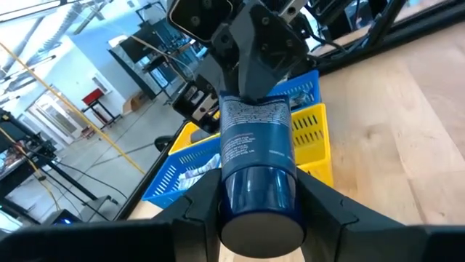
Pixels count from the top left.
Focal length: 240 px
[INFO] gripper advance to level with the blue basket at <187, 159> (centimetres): 31
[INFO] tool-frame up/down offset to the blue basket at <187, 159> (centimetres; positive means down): 15
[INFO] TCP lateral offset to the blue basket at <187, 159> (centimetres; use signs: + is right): -10
